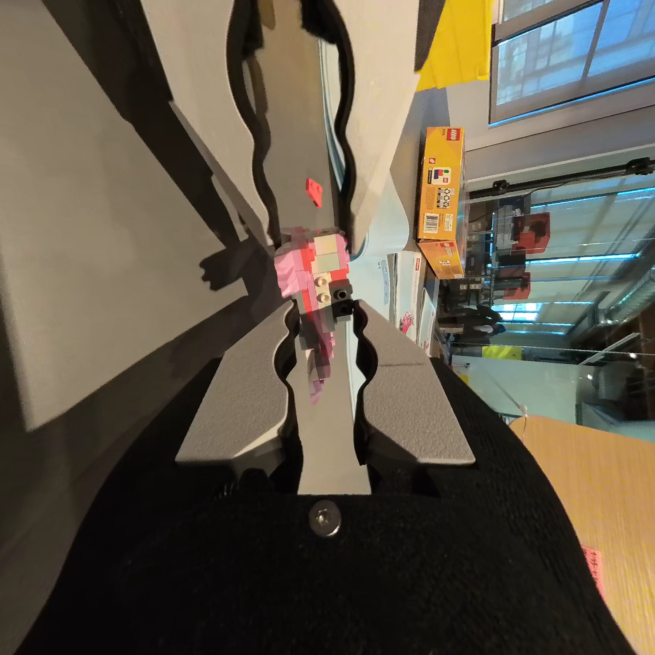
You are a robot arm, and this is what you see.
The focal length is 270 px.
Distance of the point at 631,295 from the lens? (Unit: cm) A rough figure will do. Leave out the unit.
413
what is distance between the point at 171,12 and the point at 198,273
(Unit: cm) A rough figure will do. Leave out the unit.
8
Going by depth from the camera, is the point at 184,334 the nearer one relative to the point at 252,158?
No.
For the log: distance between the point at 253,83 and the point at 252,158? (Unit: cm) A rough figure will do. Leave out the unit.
9
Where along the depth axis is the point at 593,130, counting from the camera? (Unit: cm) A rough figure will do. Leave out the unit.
255
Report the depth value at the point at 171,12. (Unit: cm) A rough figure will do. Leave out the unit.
7
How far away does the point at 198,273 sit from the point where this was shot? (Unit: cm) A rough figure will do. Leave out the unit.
13
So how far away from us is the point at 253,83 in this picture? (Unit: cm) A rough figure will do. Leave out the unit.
15
